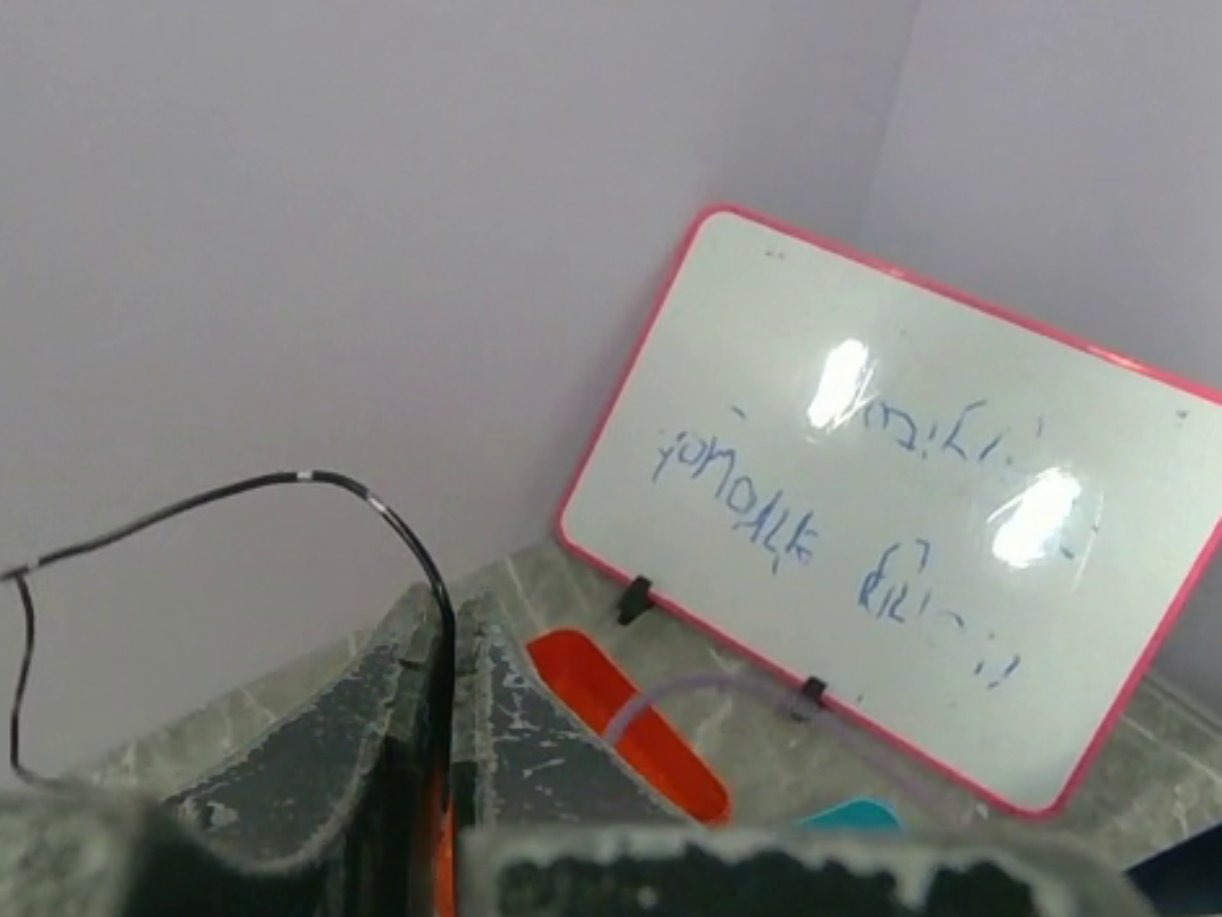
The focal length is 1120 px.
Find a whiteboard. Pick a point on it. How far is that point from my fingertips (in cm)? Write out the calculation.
Where the fingertips would meet: pixel (455, 603), depth: about 14.9 cm
Whiteboard: pixel (902, 489), depth: about 78.2 cm
Ahead = object depth - fingertip depth = 78.2 - 14.9 = 63.3 cm
Right of the fingertips: about 28.8 cm
Down from the fingertips: about -0.5 cm
Distance = sqrt(ahead^2 + right^2 + down^2) = sqrt(63.3^2 + 28.8^2 + (-0.5)^2) = 69.5 cm
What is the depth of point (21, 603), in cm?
68.1
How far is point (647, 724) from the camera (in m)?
0.77
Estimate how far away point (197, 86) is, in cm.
57.8
